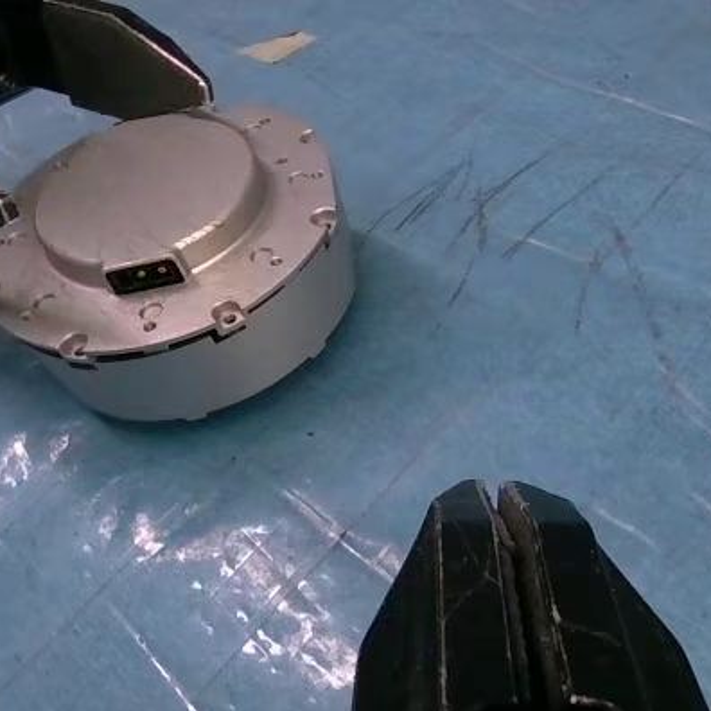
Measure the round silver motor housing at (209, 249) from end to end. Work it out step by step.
True size ~ 8.3 cm
Opposite edges: (11, 332), (338, 196)
Apparent size = sqrt((338 - 11)**2 + (332 - 196)**2) = 354 px
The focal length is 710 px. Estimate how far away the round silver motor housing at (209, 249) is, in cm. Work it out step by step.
Depth = focal length * true size / apparent size = 710 * 8.3 / 354 = 16.6 cm
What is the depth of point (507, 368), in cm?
18.2
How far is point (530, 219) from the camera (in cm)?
21.2
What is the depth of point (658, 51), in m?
0.250
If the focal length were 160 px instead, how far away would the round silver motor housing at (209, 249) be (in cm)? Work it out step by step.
Depth = focal length * true size / apparent size = 160 * 8.3 / 354 = 3.8 cm
